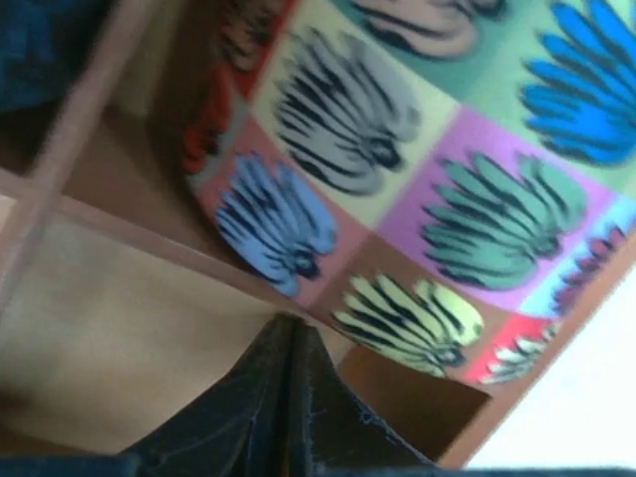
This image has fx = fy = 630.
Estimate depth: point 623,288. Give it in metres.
0.175 m
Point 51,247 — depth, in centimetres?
12.9 cm
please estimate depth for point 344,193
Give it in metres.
0.094 m
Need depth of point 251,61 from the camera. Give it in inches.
3.7 in
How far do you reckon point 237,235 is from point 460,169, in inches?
1.6 in
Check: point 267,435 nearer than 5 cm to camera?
No
